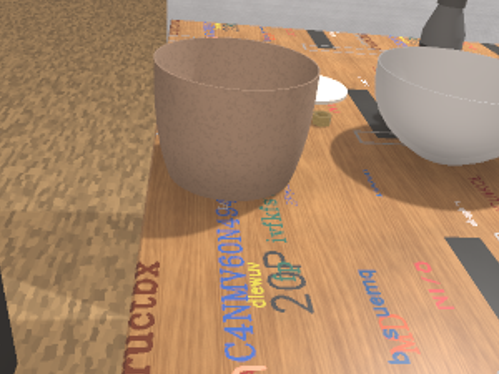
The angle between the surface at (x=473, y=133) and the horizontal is 76 deg.
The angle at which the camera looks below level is 30 deg.
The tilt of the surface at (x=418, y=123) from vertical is 18 deg.
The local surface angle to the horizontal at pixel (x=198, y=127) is 87 deg.
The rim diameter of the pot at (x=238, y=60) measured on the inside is 5.0 inches.
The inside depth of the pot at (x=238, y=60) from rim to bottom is 3.7 inches.
